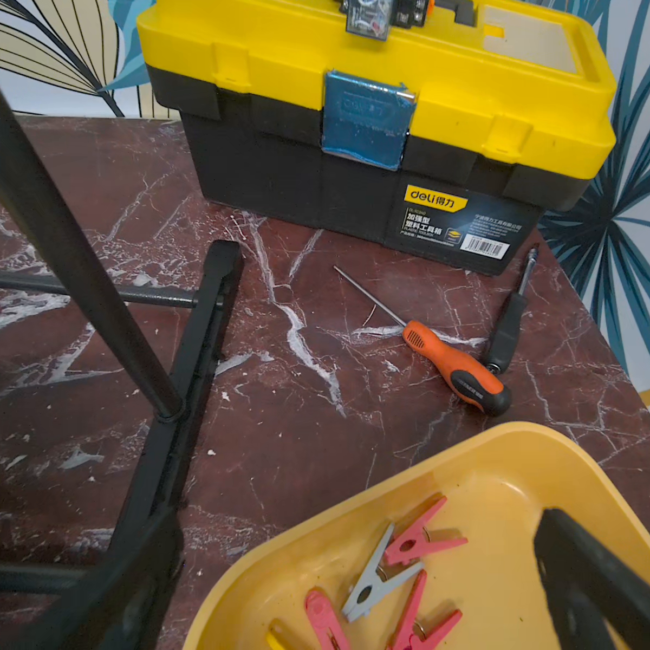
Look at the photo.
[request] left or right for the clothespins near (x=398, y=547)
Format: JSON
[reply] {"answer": "right"}
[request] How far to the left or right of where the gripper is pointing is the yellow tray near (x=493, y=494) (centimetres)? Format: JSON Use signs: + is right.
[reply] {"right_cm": 9.8}
